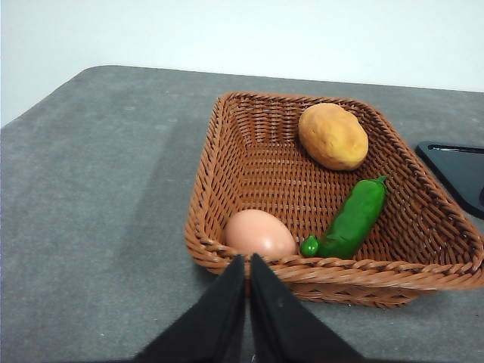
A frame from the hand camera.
Q: Looking down from my wrist, is the brown wicker basket at pixel (422, 249) off to my left?
Options: No | Yes
A: No
Q: Robot, how far forward along the approach axis is the brown wicker basket at pixel (422, 249) from your fingertips?
Options: 7.0 in | 4.8 in
A: 4.8 in
